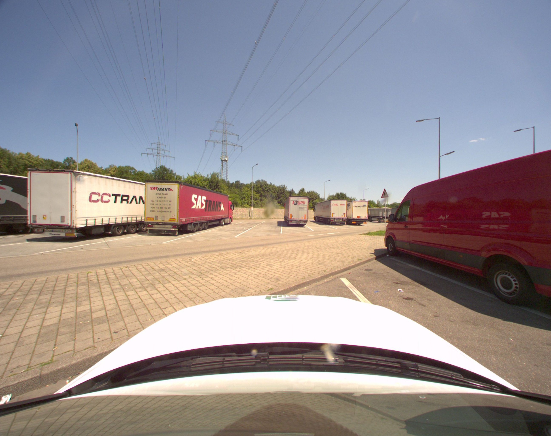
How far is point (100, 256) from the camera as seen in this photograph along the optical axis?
8.13 metres

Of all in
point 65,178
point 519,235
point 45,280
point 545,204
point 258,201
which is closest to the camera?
point 545,204

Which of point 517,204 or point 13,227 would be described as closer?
point 517,204

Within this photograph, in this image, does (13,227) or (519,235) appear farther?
(13,227)

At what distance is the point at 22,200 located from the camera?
46.7ft

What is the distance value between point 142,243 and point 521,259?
1460 centimetres

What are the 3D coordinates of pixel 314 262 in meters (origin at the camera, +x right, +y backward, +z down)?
(1.08, -6.38, 1.40)

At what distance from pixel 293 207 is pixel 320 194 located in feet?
159

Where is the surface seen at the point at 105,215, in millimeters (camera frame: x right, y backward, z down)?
(-11384, -13509, -69)

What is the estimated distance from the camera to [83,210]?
39.4 feet

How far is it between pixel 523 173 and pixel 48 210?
734 inches

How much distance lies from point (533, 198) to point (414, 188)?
351 centimetres

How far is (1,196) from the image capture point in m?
13.1

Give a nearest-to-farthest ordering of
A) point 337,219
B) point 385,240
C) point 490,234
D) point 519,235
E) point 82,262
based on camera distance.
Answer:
point 519,235 < point 490,234 < point 82,262 < point 385,240 < point 337,219

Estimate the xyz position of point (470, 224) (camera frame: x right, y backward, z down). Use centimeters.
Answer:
(403, -435, 17)

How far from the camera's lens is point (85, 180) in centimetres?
1205

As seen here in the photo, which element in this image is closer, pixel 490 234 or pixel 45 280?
pixel 490 234

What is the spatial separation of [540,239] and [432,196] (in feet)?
9.07

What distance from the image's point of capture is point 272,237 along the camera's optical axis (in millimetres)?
15326

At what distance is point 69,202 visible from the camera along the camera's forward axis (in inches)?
438

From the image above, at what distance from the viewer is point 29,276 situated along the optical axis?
5.27m

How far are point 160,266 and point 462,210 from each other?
7.63 meters

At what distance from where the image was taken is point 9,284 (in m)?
4.13
